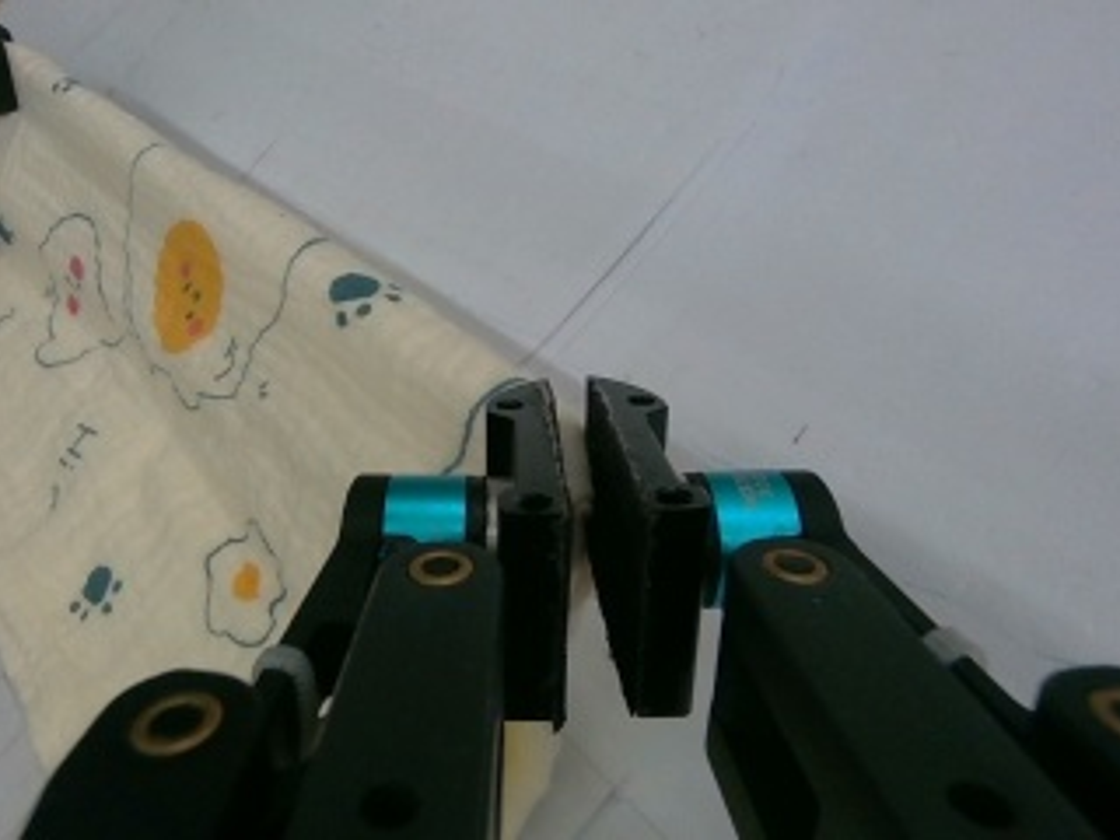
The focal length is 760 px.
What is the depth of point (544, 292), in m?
0.186
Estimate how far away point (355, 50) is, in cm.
26.8
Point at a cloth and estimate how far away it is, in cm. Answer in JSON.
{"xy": [173, 365], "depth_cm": 21.7}
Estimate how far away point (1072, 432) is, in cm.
12.8
